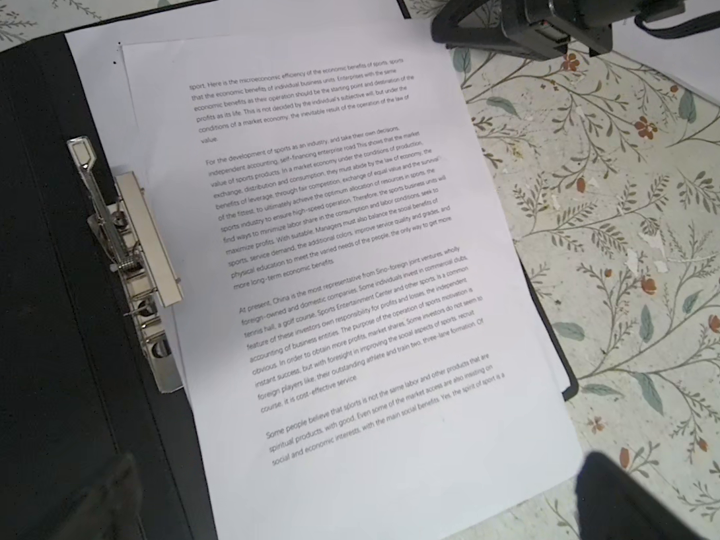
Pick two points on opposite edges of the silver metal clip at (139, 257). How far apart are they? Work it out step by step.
Real size ~ 3.3 cm
Opposite edges: (109, 270), (164, 248)
Size in the image = sqrt((164 - 109)**2 + (270 - 248)**2) = 59 px
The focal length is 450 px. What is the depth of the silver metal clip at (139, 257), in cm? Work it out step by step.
Depth = focal length * real size / size in the image = 450 * 3.3 / 59 = 25.2 cm
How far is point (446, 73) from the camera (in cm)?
31.4
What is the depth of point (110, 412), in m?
0.23
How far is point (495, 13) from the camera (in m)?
0.30
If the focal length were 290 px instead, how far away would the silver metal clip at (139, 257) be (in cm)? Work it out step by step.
Depth = focal length * real size / size in the image = 290 * 3.3 / 59 = 16.2 cm
